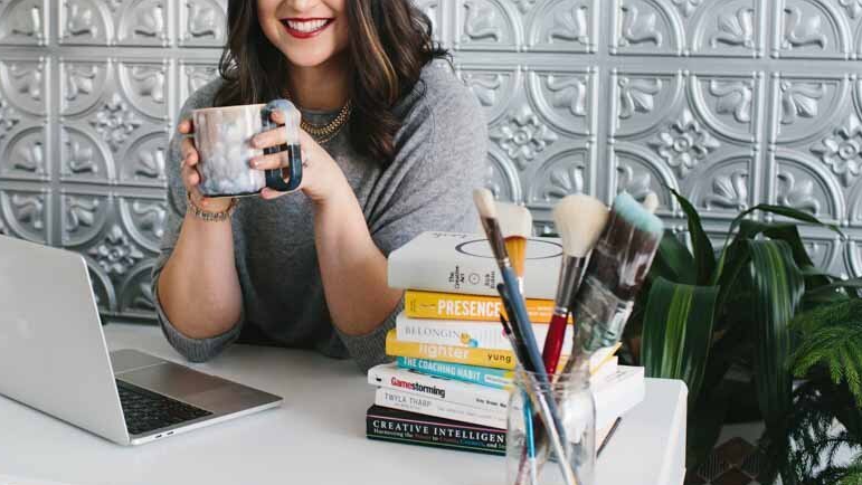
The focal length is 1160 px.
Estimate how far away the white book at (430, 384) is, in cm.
129.2
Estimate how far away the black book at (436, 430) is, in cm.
128.3
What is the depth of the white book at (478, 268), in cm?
131.5
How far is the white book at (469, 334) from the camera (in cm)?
130.2
